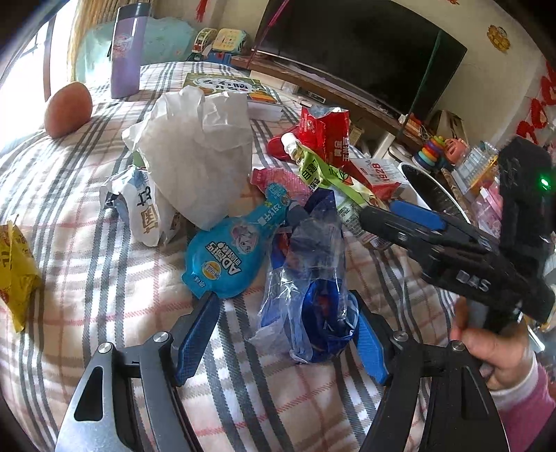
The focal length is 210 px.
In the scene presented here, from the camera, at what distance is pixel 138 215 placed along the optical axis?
113 millimetres

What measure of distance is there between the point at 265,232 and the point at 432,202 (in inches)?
16.38

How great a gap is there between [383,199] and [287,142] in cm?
14.5

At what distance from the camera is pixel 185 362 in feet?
0.21

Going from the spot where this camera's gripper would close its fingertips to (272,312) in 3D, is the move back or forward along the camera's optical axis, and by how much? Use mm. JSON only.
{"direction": "back", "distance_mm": 29}

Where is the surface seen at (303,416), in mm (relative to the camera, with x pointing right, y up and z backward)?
(13, -104, -93)

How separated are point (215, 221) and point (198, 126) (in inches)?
2.39

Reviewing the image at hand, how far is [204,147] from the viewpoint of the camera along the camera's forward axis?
0.09m

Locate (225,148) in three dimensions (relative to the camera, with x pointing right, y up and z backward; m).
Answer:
(-0.026, 0.043, -0.094)

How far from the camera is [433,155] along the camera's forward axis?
933 millimetres

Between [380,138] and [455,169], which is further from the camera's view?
[380,138]

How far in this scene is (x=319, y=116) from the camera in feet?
0.59

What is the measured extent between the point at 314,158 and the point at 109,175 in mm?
193

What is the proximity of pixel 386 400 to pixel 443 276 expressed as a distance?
0.267 feet

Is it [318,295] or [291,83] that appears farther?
[291,83]

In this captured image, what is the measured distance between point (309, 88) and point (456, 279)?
125.1 centimetres

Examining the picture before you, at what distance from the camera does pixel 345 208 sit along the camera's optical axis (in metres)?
0.16

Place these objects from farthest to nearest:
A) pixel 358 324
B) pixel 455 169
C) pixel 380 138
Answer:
pixel 380 138
pixel 455 169
pixel 358 324

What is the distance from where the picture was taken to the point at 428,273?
0.326ft

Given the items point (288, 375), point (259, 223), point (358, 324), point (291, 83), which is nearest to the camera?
point (358, 324)

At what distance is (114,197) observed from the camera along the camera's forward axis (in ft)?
0.35

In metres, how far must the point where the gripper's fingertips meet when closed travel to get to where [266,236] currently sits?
0.04

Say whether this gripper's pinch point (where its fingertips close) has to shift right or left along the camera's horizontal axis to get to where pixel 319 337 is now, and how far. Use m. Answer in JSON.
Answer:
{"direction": "right", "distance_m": 0.018}

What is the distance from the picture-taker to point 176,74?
348 millimetres

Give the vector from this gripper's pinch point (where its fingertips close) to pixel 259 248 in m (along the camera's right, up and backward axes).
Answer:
(-0.014, 0.028, -0.013)

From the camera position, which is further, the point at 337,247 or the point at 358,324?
the point at 337,247

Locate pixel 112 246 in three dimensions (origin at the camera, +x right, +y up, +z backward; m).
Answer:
(-0.122, -0.006, -0.120)
